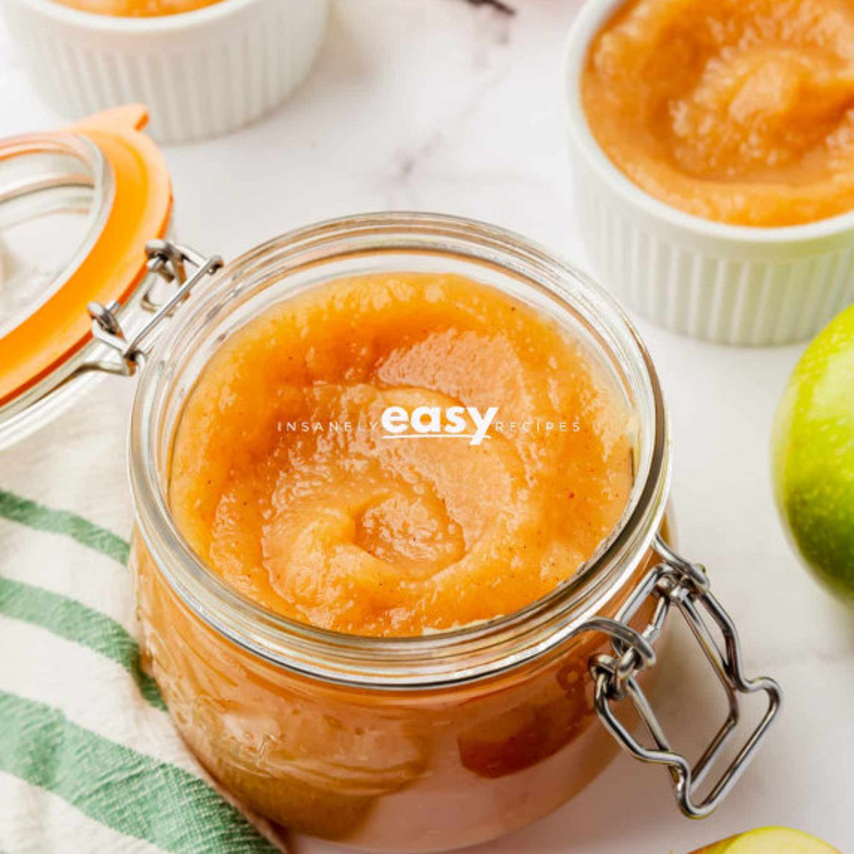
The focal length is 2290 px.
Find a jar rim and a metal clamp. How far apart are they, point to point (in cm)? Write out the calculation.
Jar rim: pixel (433, 647), depth ≈ 39.6 cm
Metal clamp: pixel (641, 657), depth ≈ 41.3 cm
Gap in the image plane ≈ 3.8 cm
Depth gap = 41.3 − 39.6 = 1.7 cm
Straight-line distance = √(gap in the image plane² + depth gap²) = √(3.8² + 1.7²) = 4.2 cm
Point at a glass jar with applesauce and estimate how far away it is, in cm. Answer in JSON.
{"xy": [453, 686], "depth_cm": 40.5}
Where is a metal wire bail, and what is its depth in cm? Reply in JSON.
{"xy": [142, 339], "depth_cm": 44.7}
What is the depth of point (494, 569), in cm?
41.8
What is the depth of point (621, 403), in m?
0.447
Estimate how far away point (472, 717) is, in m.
0.416
